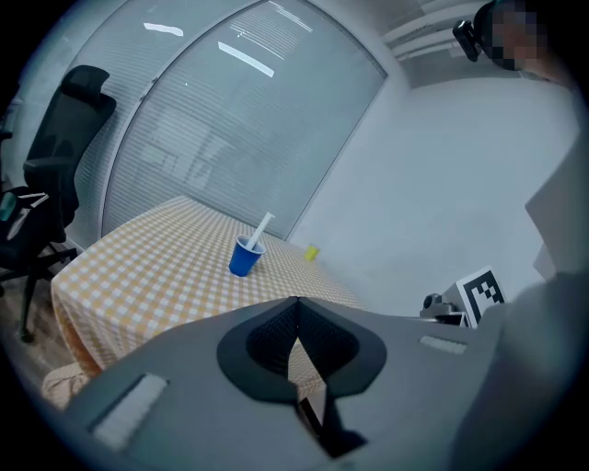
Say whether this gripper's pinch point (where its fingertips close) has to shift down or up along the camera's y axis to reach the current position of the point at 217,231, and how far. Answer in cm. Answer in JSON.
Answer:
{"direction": "up", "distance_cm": 6.0}

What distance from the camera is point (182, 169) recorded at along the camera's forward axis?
515 mm

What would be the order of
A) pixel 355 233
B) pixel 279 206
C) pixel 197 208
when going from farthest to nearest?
pixel 279 206
pixel 355 233
pixel 197 208

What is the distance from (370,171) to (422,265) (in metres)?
0.522

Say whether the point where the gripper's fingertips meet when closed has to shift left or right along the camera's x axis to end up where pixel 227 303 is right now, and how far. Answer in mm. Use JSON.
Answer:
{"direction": "left", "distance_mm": 124}

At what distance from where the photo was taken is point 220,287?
229 mm

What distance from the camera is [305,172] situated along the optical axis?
0.753 metres

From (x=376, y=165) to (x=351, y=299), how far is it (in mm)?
679

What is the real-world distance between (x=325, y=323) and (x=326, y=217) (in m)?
0.811

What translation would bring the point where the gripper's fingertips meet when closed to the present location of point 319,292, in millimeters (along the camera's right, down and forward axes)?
(71, 146, 327)

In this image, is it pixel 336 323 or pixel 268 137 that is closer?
pixel 336 323

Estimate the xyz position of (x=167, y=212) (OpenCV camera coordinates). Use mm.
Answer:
(-387, -65, 329)

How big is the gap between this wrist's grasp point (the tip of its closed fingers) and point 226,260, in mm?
273

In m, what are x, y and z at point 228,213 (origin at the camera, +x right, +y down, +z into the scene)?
(-0.350, -0.102, 0.676)

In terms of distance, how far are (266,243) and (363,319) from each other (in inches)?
22.18

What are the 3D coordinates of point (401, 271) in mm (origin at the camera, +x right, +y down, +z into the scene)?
(425, 155, 470)

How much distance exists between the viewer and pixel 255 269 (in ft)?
1.175

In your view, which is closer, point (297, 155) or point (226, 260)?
point (226, 260)

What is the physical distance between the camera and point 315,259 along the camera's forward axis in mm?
807

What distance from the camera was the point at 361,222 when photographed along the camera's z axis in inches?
25.44

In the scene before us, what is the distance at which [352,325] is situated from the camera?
61mm

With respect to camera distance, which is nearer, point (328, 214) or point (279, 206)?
point (279, 206)

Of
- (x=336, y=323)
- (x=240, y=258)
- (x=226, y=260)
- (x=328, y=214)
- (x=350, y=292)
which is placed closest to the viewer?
(x=336, y=323)

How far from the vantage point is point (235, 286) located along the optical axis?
25.6 centimetres

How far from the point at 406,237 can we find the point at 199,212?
0.833m

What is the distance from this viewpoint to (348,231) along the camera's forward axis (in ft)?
2.253

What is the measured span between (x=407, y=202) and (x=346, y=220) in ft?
1.002
